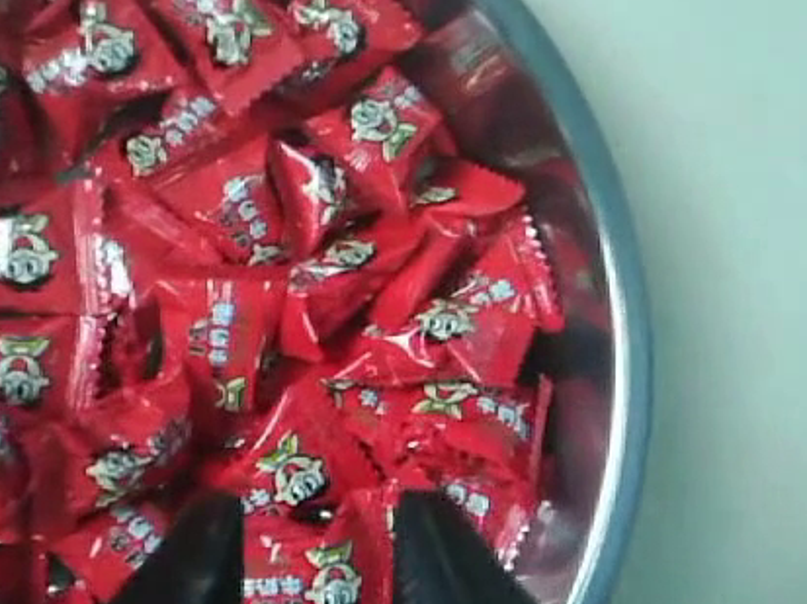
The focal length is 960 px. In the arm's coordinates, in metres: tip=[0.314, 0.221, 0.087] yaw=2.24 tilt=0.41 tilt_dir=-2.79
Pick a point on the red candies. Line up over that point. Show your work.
Red candies: pixel (98, 227)
Where the gripper would land: (262, 464)
Gap right in the image ~ -0.036 m
Gap up in the image ~ 0.050 m
Image right, in the arm's axes = (cos(yaw), sin(yaw)) = (cos(2.24), sin(2.24)) = (-0.620, 0.784)
Image up, in the arm's axes = (-sin(yaw), cos(yaw)) = (-0.784, -0.620)
Move = gap right * image right + gap up * image up = -0.036 * (-0.620, 0.784) + 0.050 * (-0.784, -0.620) = (-0.017, -0.059) m
Target = tip + move = (0.314, 0.221) + (-0.017, -0.059) = (0.297, 0.162) m
Length of the move = sqrt((-0.017)**2 + (-0.059)**2) = 0.061 m
Lined up before the move (within 0.02 m)? 0.061 >= 0.02, so no
